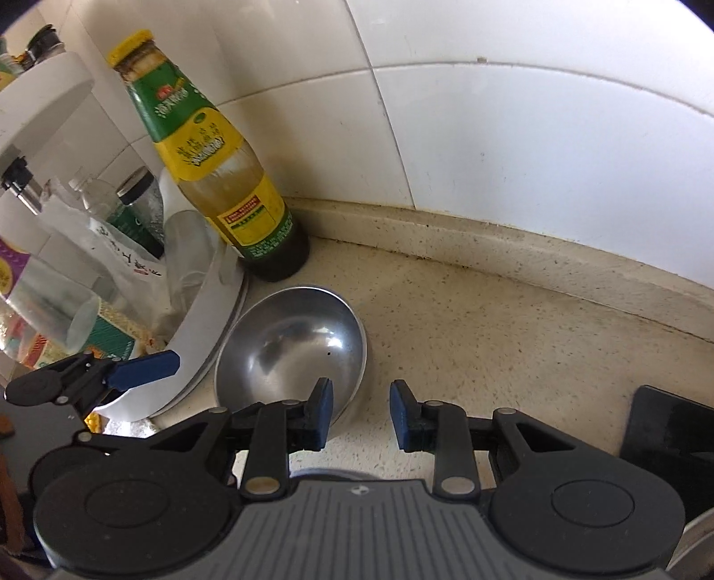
Between pixel [238, 192] and pixel [536, 83], the one that lies farther from the camera is pixel [238, 192].
Seen from the camera, of pixel [178, 394] and pixel [222, 125] the further one is pixel [178, 394].
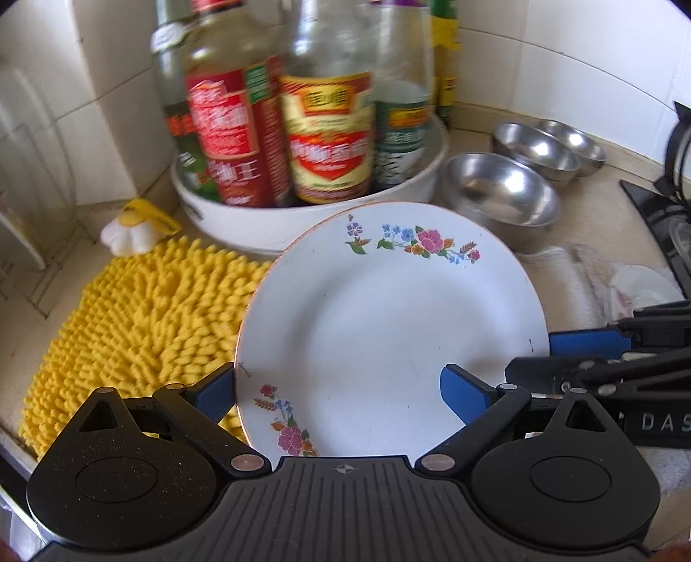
Between pixel [297, 139] and pixel [217, 68], the one that lies farther from the camera is pixel [297, 139].
Seen from the camera, of pixel [475, 410] and pixel [212, 59] the further one is pixel [212, 59].
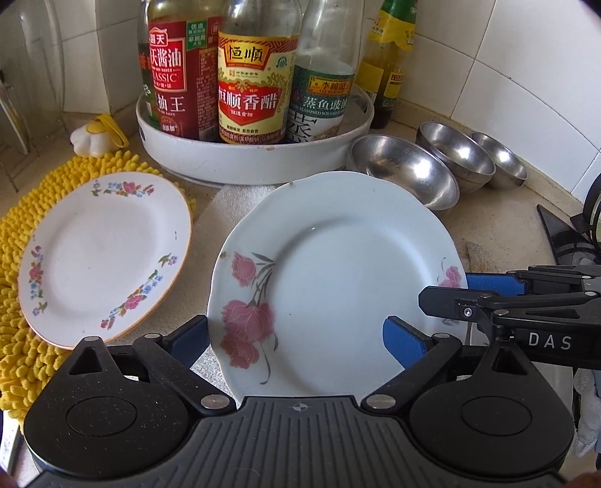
Between pixel [198, 127] and pixel [173, 388], the one that lies farther from the camera is pixel [198, 127].
Seen from the camera, of pixel [260, 140] and pixel [312, 194] the further one is pixel [260, 140].
